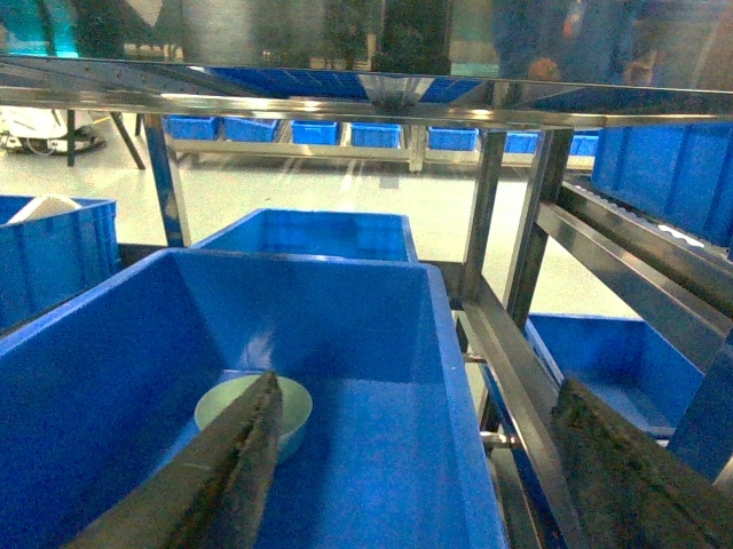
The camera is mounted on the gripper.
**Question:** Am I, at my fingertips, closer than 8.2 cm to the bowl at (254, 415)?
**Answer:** yes

